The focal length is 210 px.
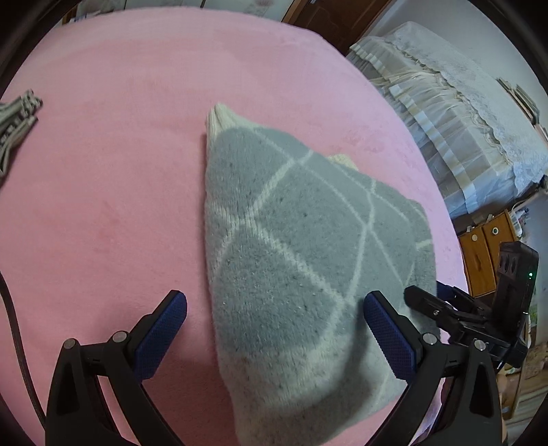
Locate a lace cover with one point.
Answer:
[462, 113]

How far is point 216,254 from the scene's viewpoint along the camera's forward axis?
13.5 cm

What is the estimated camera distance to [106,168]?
6.17 inches

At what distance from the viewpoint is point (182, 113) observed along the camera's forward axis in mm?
223

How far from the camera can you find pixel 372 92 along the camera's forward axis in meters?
0.555

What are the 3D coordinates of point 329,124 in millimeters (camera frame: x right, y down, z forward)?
(100, -191, 329)

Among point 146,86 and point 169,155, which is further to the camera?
point 146,86

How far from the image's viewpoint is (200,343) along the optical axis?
137 millimetres

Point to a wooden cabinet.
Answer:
(486, 254)

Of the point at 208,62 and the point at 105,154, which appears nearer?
the point at 105,154

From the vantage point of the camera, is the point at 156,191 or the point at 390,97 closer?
the point at 156,191

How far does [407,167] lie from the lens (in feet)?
1.294

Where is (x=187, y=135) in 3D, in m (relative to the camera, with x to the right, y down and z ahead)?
(-0.097, -0.109, 0.207)

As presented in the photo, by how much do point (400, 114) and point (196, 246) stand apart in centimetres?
128.2

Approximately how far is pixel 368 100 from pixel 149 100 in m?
0.577

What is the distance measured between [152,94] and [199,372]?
0.342m

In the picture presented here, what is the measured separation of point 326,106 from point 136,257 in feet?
1.344

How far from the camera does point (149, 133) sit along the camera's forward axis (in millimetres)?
192

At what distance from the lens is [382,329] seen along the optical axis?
0.298 ft
